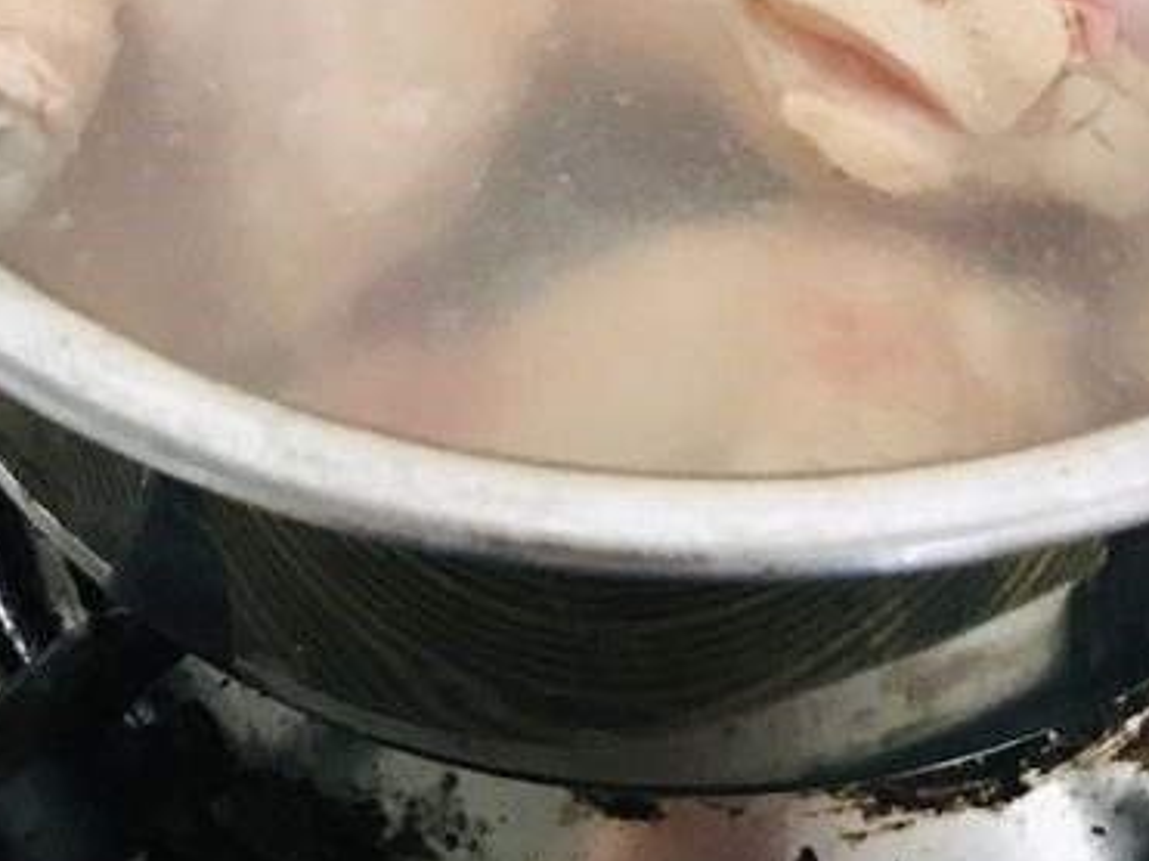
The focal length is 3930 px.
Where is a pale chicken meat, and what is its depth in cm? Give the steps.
Position in the image: (741, 357)
Edge pixels: (308, 382), (1082, 339)
Apparent size = √((1082 - 308)² + (382 - 339)²) = 775 px
Real size ≈ 8.3 cm
Depth = focal length · real size / apparent size = 3930 · 8.3 / 775 = 42.1 cm
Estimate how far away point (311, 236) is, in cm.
43.1
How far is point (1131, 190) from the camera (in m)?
0.439
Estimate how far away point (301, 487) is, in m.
0.340
